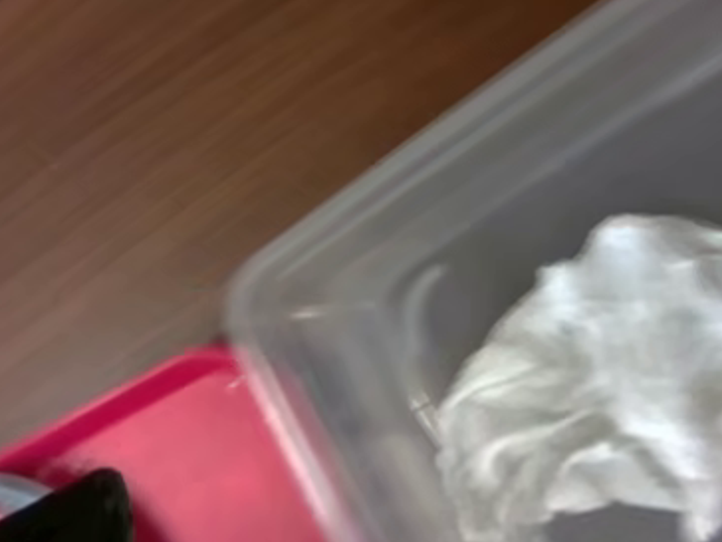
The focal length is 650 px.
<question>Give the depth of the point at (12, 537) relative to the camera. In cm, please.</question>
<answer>Roughly 7.6 centimetres.</answer>
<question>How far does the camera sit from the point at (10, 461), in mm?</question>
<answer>Maybe 351 millimetres.</answer>
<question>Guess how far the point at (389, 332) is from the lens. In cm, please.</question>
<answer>I'd say 28.7 centimetres.</answer>
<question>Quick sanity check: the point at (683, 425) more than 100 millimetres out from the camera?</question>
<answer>Yes.</answer>
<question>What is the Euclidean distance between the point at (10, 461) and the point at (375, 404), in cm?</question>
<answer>20.1 centimetres or so.</answer>
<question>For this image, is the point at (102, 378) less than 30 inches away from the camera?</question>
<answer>Yes.</answer>
